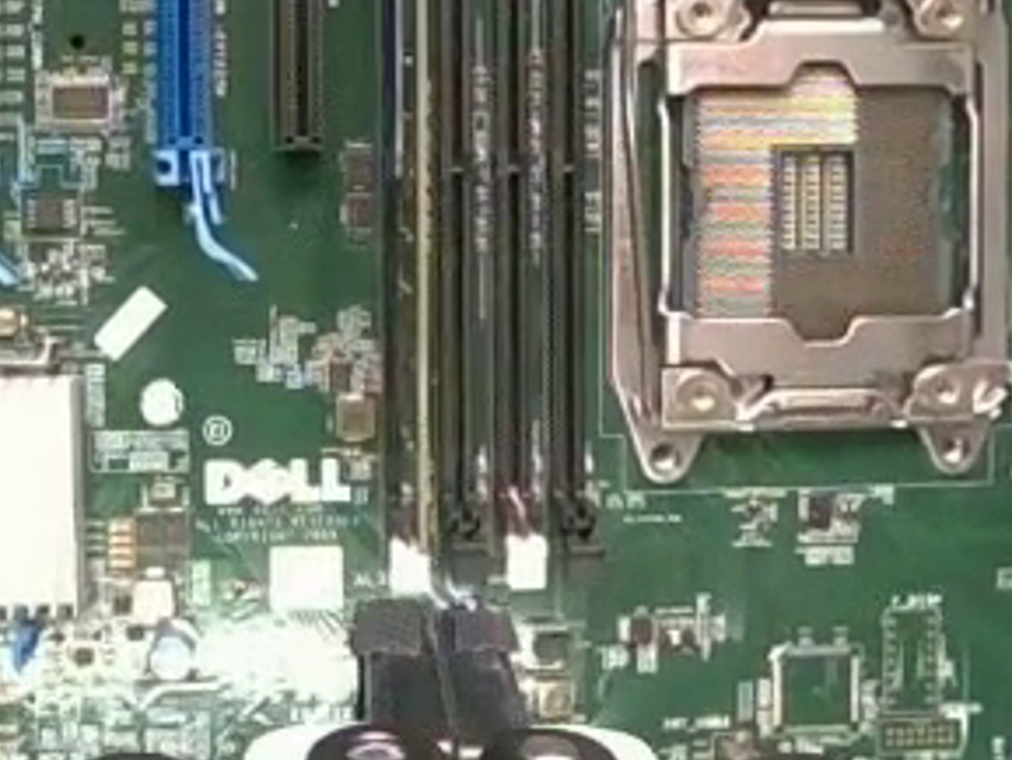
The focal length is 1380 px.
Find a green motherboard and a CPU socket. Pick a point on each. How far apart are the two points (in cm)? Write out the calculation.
Green motherboard: at (856, 593), depth: about 26.1 cm
CPU socket: at (803, 127), depth: about 25.5 cm
Gap in the image plane: about 8.9 cm
Depth gap = 26.1 - 25.5 = 0.6 cm
Total distance = sqrt(gap in the image plane^2 + depth gap^2) = sqrt(8.9^2 + 0.6^2) = 8.9 cm
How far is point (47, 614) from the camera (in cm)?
24.6
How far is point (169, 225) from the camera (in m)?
0.25
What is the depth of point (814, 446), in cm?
25.9
